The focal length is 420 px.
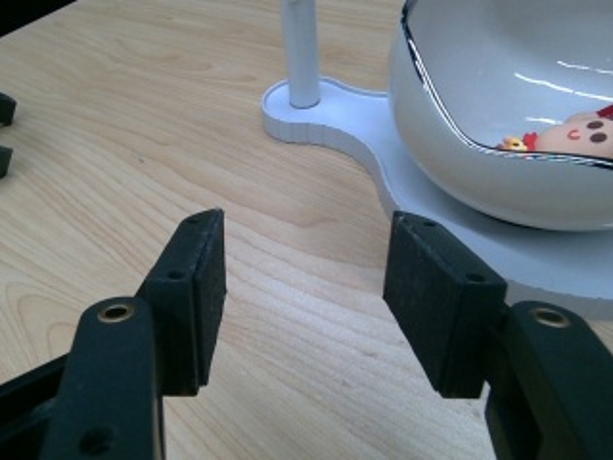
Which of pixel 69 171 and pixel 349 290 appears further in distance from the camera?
pixel 69 171

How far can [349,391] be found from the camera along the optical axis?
162 millimetres

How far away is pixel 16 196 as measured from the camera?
0.841 ft

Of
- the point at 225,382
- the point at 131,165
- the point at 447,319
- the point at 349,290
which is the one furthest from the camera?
the point at 131,165

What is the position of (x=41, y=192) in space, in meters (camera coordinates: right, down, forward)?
(-0.173, -0.024, 0.257)

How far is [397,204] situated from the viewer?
205 millimetres

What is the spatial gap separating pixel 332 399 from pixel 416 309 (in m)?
0.087

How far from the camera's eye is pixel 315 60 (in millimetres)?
251

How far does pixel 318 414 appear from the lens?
0.157 m

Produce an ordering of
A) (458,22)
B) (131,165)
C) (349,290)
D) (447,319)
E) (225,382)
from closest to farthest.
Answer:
(447,319), (225,382), (349,290), (458,22), (131,165)

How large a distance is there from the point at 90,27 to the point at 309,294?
0.417 meters

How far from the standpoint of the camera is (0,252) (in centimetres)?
22.5

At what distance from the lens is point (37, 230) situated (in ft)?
0.769

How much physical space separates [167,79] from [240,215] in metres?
0.180

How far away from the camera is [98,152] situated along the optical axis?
0.920 ft

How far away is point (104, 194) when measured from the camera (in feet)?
0.821

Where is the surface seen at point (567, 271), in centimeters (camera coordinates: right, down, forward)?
(10.5, 1.7, 17.5)

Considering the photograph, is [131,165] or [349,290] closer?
[349,290]

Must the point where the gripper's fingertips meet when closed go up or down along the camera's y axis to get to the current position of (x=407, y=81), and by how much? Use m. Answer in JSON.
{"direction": "up", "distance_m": 0.062}

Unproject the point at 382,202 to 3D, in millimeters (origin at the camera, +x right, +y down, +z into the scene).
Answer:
(39, -15, 224)

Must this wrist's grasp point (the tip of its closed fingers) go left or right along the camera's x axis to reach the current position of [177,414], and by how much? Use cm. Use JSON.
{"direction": "left", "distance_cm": 5.1}

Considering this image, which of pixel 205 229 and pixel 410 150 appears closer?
pixel 205 229

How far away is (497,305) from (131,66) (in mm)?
379

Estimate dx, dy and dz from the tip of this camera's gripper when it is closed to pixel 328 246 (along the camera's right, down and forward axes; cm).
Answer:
(1.1, 0.2, 9.7)

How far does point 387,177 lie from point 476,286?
0.489 ft

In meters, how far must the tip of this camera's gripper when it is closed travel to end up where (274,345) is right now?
0.078

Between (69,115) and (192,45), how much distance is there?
131 mm
